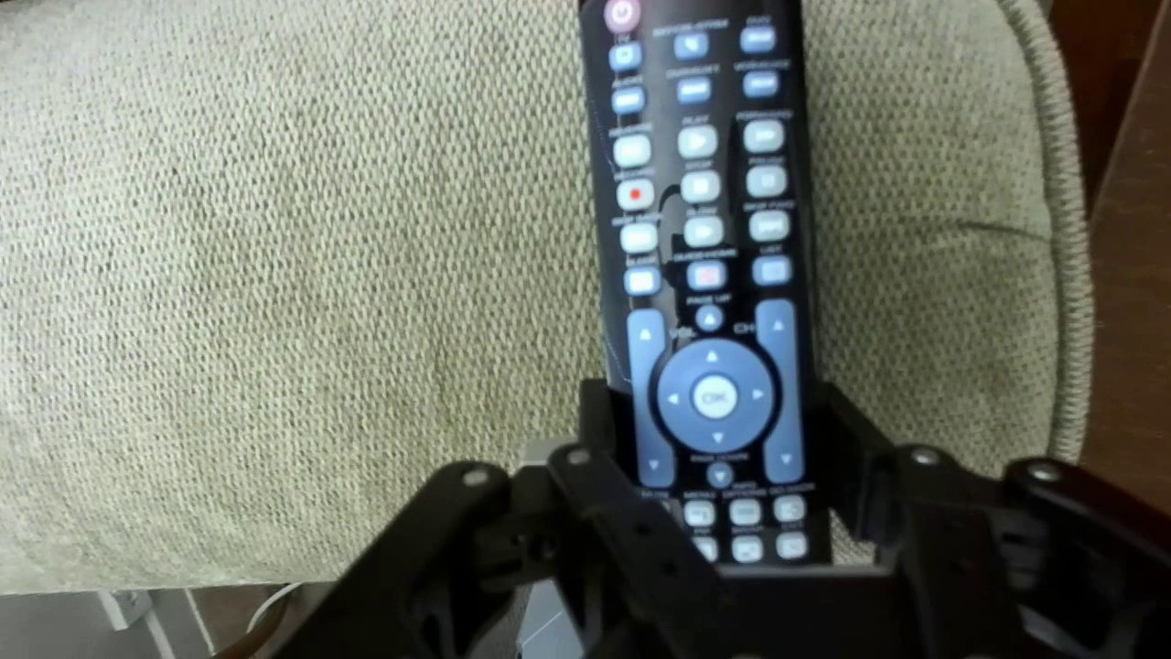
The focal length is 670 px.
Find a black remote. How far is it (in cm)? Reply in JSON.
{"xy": [692, 60], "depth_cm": 14.7}
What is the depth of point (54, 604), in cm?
99.7
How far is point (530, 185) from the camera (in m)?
0.189
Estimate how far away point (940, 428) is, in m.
0.199
